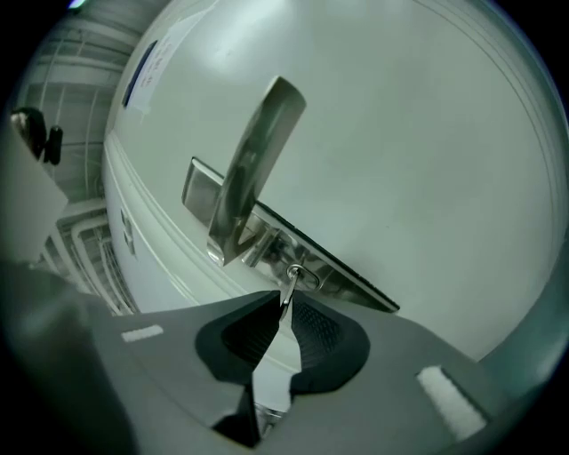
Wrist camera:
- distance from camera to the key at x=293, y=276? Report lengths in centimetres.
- Looks like 14.3 cm.
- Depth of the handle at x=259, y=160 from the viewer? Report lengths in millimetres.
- The camera is 62 mm from the handle at x=259, y=160.
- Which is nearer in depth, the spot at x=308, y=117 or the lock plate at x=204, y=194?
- The spot at x=308, y=117, I think.
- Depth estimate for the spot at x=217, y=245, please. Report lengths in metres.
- Maybe 0.083 m.
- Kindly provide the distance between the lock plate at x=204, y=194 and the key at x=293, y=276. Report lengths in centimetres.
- It's about 14.3 cm.
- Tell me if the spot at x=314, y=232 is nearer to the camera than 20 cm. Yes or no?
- Yes.
